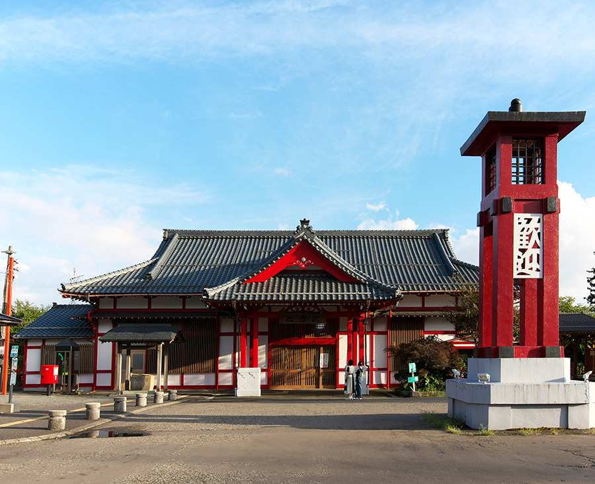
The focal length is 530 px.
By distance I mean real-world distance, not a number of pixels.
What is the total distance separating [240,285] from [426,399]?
7.38 metres

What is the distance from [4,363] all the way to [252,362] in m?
10.6

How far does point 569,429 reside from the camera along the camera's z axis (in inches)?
401

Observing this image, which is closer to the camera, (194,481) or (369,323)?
(194,481)

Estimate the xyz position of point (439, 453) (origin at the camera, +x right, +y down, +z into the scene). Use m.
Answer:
(2.29, 3.40, 8.59)

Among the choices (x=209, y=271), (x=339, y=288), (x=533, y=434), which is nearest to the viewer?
(x=533, y=434)

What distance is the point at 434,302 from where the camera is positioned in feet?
74.1

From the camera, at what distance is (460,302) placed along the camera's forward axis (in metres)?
21.5

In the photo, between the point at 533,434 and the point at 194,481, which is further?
the point at 533,434

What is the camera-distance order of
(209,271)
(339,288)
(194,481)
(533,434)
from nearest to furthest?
(194,481), (533,434), (339,288), (209,271)

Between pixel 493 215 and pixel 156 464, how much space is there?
8111mm

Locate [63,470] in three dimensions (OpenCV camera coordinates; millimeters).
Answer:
(-3363, 3287, 7688)

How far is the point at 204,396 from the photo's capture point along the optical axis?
19438 mm

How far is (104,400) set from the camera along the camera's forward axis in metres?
18.0

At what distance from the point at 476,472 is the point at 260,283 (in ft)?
41.8

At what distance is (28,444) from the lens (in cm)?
975

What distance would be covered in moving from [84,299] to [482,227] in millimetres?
16494

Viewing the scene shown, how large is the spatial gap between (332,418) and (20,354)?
2730cm

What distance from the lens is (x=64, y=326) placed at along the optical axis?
23109 millimetres

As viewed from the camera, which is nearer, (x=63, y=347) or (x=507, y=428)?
(x=507, y=428)

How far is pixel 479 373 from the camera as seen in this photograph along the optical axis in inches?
437

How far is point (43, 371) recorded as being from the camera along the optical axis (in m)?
19.6

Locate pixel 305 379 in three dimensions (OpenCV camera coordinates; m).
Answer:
(0.30, 5.50, 21.42)
